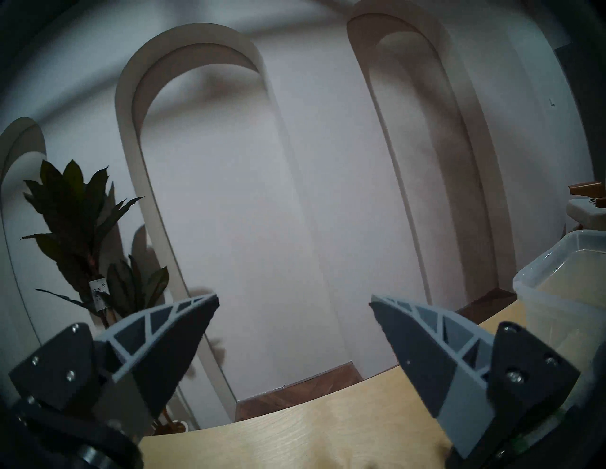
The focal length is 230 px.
Which is more close to camera, the spot at pixel (406, 131) or the spot at pixel (300, 61)? -> The spot at pixel (300, 61)
distance camera the spot at pixel (295, 438)
A rough figure will do. -> 30 cm
how far away is the spot at pixel (295, 438) from the spot at pixel (436, 39)
A rough figure will do. -> 228 cm
Next: the spot at pixel (268, 173) or the spot at pixel (466, 278), which is closer to the camera? -> The spot at pixel (268, 173)
Work out how far the spot at pixel (436, 39) is from the camera's viewpoint. A rough figure will do. -> 137 cm
camera to the spot at pixel (354, 32) distance pls
A rough figure will do. -> 134 cm
